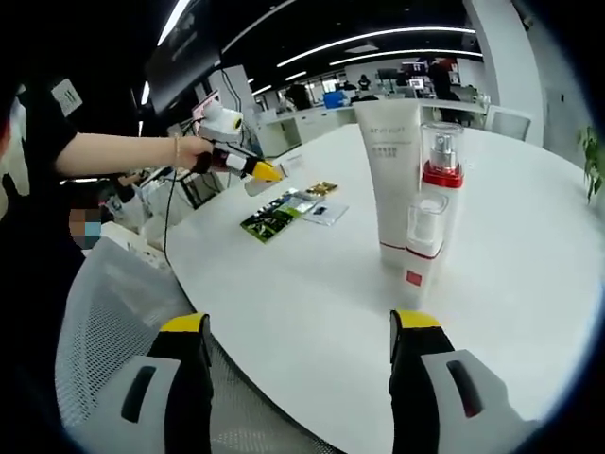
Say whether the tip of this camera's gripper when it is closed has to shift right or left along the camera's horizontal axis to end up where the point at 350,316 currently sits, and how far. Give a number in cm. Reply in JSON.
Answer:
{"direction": "right", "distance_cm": 4.3}

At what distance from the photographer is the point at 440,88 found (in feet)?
7.599

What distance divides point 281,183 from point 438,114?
122.90 inches

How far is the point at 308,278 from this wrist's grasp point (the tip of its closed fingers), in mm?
131

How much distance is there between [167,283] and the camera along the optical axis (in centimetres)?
30.5

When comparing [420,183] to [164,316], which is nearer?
[420,183]

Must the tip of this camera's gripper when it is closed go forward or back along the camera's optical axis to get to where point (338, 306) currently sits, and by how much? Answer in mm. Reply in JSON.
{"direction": "forward", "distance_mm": 82}

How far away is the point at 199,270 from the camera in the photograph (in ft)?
1.103

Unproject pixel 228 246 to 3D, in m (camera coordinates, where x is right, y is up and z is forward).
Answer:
(-0.140, -0.036, 0.376)

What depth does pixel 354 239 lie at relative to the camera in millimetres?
291

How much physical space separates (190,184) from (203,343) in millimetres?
1857

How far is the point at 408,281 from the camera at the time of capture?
0.514ft

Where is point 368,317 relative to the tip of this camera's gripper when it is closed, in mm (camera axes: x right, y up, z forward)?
(61, -39, 61)

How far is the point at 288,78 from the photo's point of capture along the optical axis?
14.453ft

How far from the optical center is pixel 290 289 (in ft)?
0.823

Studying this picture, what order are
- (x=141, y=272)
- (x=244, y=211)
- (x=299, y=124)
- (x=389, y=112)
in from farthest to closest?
(x=299, y=124) > (x=244, y=211) > (x=141, y=272) > (x=389, y=112)

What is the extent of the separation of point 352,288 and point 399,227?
0.090 m

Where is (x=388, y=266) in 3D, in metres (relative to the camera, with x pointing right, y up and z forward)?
(0.113, -0.048, 0.233)

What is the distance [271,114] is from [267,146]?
63.1 cm

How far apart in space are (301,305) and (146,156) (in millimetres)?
360

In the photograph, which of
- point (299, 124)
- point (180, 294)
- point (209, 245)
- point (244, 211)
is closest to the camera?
point (180, 294)

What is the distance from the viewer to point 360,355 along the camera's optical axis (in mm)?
157

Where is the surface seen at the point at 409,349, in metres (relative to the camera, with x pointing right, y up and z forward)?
(0.049, -0.054, 0.068)

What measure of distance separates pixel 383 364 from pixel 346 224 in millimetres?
226

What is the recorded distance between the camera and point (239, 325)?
222mm

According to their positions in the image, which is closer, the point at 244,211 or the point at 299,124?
the point at 244,211

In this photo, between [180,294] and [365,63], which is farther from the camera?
[365,63]
